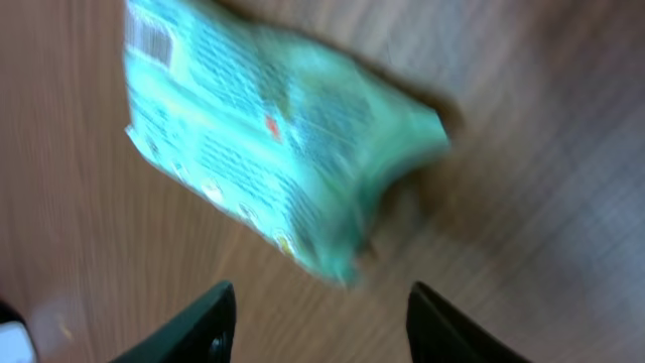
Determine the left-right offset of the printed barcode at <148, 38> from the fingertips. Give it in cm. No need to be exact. 7 cm to the left
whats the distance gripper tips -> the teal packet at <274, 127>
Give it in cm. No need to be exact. 6 cm
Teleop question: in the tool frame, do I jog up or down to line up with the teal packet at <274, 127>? up
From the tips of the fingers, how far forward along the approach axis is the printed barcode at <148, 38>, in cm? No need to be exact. 6 cm
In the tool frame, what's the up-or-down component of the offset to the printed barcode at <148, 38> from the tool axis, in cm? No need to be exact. 7 cm up
